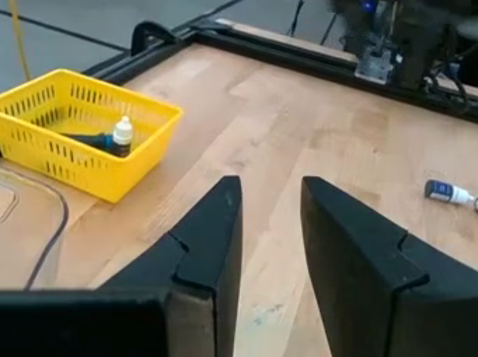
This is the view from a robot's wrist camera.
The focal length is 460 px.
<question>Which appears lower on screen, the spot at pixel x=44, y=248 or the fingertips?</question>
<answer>the spot at pixel x=44, y=248</answer>
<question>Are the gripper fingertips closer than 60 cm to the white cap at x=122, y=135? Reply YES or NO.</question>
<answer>YES</answer>
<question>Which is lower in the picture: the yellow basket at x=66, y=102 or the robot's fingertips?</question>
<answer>the robot's fingertips</answer>
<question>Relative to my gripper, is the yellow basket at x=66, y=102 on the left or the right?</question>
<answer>left</answer>
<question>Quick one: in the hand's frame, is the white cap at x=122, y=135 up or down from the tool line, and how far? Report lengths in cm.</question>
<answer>down by 11.1</answer>
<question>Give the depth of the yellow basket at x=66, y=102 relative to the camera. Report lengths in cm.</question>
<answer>48.9</answer>
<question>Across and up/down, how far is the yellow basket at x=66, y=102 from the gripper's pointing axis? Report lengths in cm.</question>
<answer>left by 18.6 and down by 10.1</answer>
